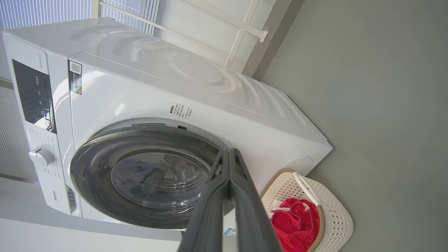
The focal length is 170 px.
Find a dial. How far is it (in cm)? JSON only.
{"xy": [41, 156], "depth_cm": 40.3}
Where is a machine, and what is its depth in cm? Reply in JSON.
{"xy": [175, 87], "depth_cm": 38.6}
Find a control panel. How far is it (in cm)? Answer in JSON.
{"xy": [33, 94], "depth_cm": 33.8}
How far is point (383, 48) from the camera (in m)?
0.413
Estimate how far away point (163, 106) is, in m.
0.371
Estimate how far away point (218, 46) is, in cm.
106.9
